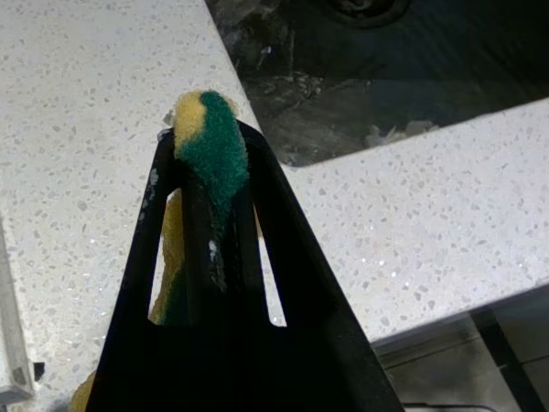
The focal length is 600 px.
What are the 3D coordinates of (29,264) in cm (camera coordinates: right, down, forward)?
(-12.7, 3.1, 29.5)

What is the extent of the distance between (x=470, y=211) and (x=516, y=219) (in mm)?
24

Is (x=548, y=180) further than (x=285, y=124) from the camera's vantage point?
No

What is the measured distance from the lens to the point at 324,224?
0.329 m

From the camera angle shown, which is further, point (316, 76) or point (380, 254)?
point (316, 76)

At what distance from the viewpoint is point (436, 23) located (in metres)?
0.717

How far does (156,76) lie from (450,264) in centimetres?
19.6

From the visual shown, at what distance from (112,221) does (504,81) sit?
0.526 metres

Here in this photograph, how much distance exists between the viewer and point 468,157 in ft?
1.187

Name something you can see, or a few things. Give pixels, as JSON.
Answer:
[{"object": "green-and-yellow sponge", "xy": [212, 146]}]

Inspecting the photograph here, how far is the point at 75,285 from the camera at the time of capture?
296mm

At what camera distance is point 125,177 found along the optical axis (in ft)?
1.064

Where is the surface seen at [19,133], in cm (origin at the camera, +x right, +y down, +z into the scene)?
(-14.8, -4.2, 32.5)

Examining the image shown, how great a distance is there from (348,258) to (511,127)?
0.132m

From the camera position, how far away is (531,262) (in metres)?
0.342

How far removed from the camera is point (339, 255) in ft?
1.059

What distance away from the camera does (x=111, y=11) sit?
37.2 centimetres

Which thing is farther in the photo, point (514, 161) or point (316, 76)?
point (316, 76)
